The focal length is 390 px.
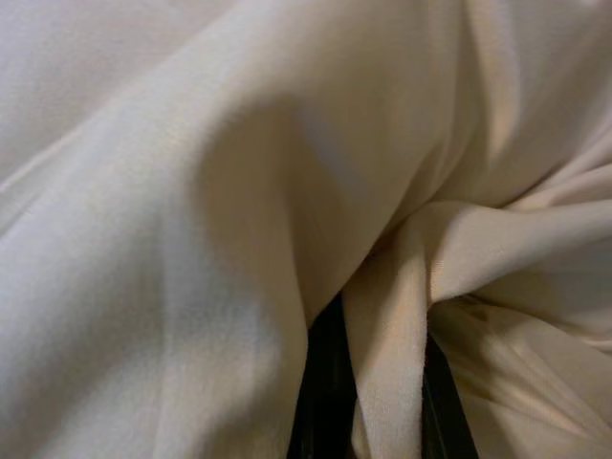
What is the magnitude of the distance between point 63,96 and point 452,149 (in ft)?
0.242

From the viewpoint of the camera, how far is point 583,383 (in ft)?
0.311

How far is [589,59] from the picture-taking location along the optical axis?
0.081 m

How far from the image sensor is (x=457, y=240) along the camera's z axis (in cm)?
7.7

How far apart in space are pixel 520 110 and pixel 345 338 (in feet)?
0.197

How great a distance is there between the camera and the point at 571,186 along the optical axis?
0.281ft

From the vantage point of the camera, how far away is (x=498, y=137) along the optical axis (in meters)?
0.083

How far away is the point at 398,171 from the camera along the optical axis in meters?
0.073

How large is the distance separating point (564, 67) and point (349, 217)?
0.057m

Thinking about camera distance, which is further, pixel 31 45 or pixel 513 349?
pixel 513 349

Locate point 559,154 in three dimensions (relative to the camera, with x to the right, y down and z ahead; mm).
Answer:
(60, -15, 90)

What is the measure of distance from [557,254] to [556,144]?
26mm

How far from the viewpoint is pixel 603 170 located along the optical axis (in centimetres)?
8.5

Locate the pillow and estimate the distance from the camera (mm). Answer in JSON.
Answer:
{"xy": [392, 315], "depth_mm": 68}

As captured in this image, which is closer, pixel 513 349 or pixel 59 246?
pixel 59 246

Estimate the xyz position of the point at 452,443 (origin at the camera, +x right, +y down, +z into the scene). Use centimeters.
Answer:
(2.3, 3.4, 5.9)

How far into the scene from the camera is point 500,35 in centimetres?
7.6
